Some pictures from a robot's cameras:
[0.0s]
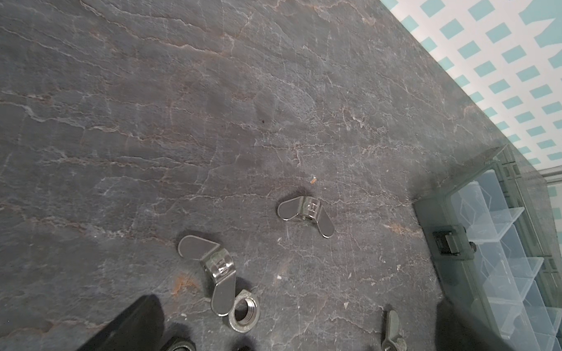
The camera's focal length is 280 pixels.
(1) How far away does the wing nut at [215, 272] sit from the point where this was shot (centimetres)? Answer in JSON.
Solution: {"answer_cm": 19.2}
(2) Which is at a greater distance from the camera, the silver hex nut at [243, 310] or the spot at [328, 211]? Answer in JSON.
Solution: {"answer": "spot at [328, 211]"}
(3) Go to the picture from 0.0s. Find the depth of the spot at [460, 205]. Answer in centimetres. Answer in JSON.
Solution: {"answer_cm": 32.1}
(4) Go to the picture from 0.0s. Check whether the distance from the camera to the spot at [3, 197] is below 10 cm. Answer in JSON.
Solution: {"answer": false}
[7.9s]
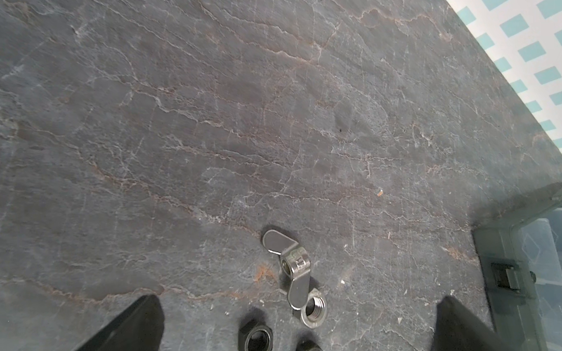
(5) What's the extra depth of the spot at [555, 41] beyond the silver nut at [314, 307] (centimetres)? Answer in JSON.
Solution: {"answer_cm": 18.9}
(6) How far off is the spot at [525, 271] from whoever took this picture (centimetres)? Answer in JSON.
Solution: {"answer_cm": 29.6}
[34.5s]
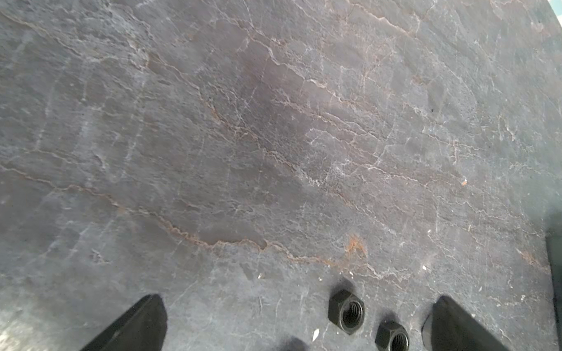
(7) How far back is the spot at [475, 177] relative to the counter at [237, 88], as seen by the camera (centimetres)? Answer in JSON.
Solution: {"answer_cm": 9.6}
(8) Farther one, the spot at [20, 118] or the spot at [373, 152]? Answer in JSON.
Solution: {"answer": "spot at [373, 152]"}
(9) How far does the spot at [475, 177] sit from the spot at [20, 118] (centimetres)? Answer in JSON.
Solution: {"answer_cm": 33.5}
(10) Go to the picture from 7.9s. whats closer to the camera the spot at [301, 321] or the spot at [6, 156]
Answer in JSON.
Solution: {"answer": "spot at [6, 156]"}
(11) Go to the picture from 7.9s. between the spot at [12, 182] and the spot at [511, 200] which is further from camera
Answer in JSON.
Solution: {"answer": "spot at [511, 200]"}
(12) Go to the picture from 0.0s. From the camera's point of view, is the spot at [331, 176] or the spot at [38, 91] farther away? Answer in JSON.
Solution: {"answer": "spot at [331, 176]"}
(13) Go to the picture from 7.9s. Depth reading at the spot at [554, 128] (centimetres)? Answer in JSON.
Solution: {"answer_cm": 53.2}
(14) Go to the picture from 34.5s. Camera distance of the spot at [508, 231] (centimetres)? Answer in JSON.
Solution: {"answer_cm": 28.1}
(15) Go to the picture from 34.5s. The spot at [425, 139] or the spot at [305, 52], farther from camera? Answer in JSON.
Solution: {"answer": "spot at [425, 139]"}
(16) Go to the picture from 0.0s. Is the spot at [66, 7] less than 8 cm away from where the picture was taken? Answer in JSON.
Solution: {"answer": false}
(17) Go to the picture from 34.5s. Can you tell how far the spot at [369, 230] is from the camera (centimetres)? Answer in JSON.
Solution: {"answer_cm": 20.4}
